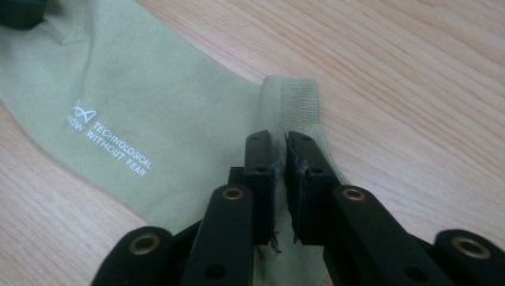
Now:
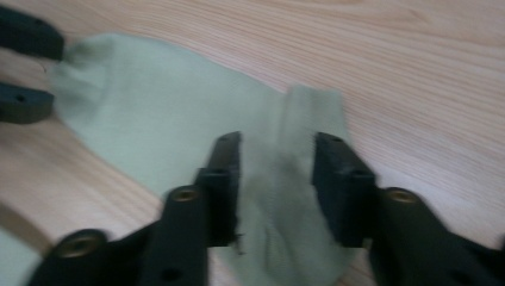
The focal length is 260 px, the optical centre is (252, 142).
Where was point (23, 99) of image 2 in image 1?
moved
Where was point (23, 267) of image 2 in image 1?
[191, 68]
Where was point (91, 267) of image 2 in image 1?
on the gripper
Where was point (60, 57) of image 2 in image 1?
moved
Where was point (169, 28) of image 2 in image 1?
out of view
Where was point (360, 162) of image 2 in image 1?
on the gripper
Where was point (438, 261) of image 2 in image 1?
on the gripper
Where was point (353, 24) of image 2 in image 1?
out of view
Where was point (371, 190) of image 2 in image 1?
on the gripper
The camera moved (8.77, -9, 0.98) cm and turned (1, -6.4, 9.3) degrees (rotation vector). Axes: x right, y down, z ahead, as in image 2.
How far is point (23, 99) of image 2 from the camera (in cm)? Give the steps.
Same point in image 1: it moved, so can't triangulate
Depth by eye ≈ 11.2 cm
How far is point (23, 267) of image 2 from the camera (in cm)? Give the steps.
Same point in image 1: (191, 68)
Lens distortion: small
Corrected for the turn = (191, 68) rotated by (-1, 6.4, -9.3) degrees = (211, 83)
Shift in x = 211 − 23 = 188 px
Pixels from centre = 211 − 252 = -41 px
Depth = (focal length × move right − pixels from centre × move ahead) ÷ shift = (260 × 8.77 − (-41) × 0.98) ÷ 188 = (2280.2 − (-40.18)) ÷ 188 = 2320.38 ÷ 188 = 12.3 cm
